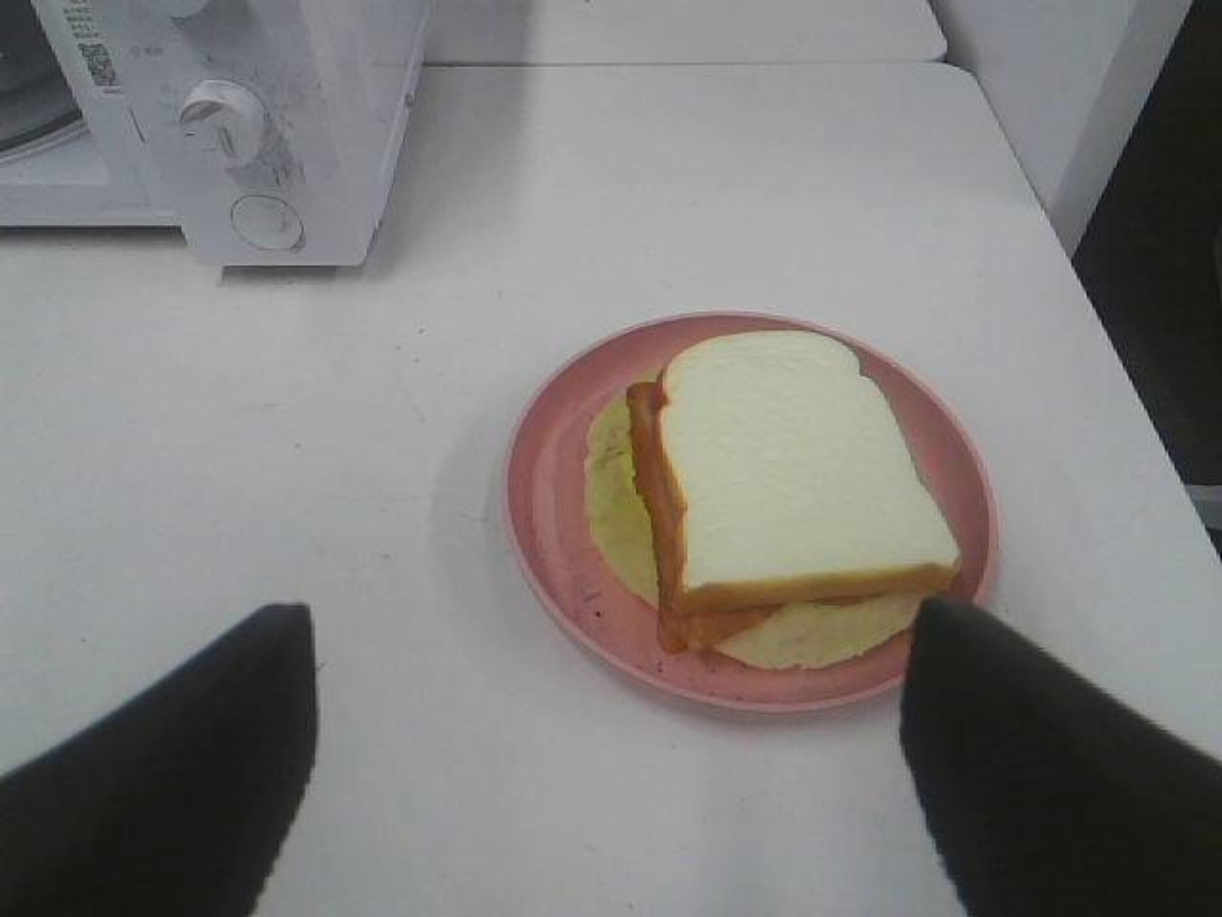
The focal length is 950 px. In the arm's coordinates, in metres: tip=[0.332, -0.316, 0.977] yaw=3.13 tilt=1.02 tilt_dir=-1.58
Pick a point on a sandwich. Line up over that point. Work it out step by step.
Sandwich: pixel (787, 488)
Spot straight below the gripper: below the image
Gap right in the image ≈ 0.075 m
Gap up in the image ≈ 0.160 m
Image right, in the arm's axes = (cos(yaw), sin(yaw)) = (cos(3.13), sin(3.13)) = (-1.000, 0.012)
Image up, in the arm's axes = (-sin(yaw), cos(yaw)) = (-0.012, -1.000)
Move = gap right × image right + gap up × image up = 0.075 × (-1.000, 0.012) + 0.160 × (-0.012, -1.000) = (-0.077, -0.159) m
Target = tip + move = (0.332, -0.316) + (-0.077, -0.159) = (0.255, -0.475) m
Distance to move = √((-0.077)² + (-0.159)²) = 0.177 m
Lined up before moving (within 0.02 m)? 0.177 ≥ 0.02, so no
